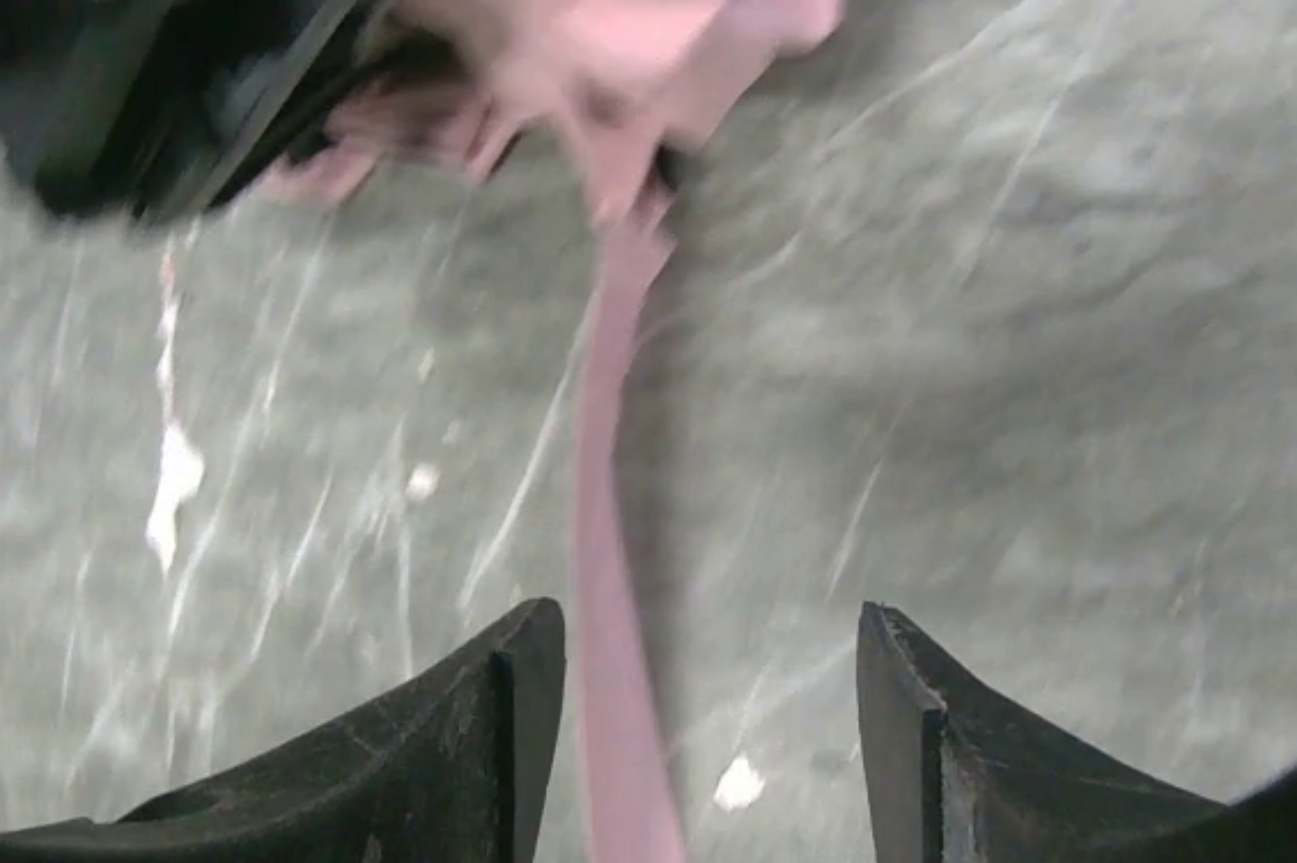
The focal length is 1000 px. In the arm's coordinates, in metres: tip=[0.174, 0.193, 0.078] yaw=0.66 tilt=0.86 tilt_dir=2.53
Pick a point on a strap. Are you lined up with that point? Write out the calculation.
Strap: pixel (607, 533)
Spot straight below the gripper: (829, 573)
Gap right in the picture ≈ -0.053 m
Gap up in the picture ≈ 0.007 m
Picture right, in the arm's axes = (cos(yaw), sin(yaw)) = (cos(0.66), sin(0.66)) = (0.790, 0.613)
Picture up, in the arm's axes = (-sin(yaw), cos(yaw)) = (-0.613, 0.790)
Move = gap right * picture right + gap up * picture up = -0.053 * (0.790, 0.613) + 0.007 * (-0.613, 0.790) = (-0.046, -0.027) m
New position = tip + move = (0.174, 0.193) + (-0.046, -0.027) = (0.128, 0.166) m
Length of the move = sqrt((-0.046)^2 + (-0.027)^2) = 0.053 m
Lined up (within 0.02 m)? 0.053 >= 0.02, so no
